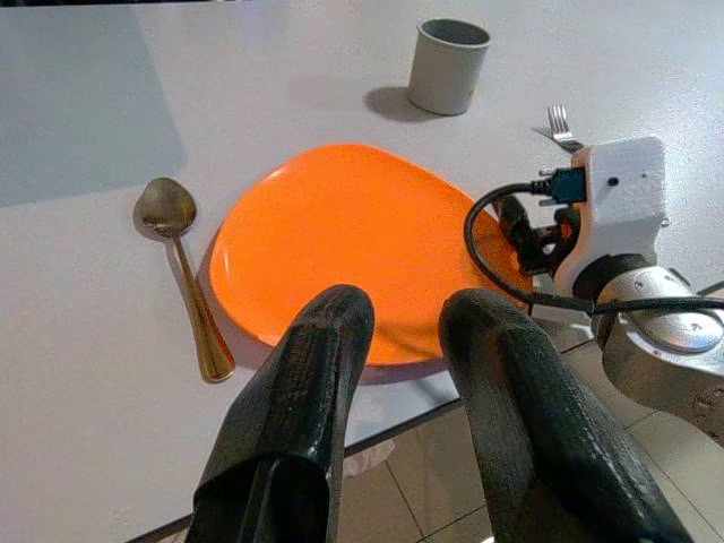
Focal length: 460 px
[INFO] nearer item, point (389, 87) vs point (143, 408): Point (143, 408).
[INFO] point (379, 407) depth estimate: 26.6 cm.
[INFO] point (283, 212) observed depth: 37.1 cm.
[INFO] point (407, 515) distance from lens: 88.3 cm.
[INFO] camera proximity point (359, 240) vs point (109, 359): Point (109, 359).
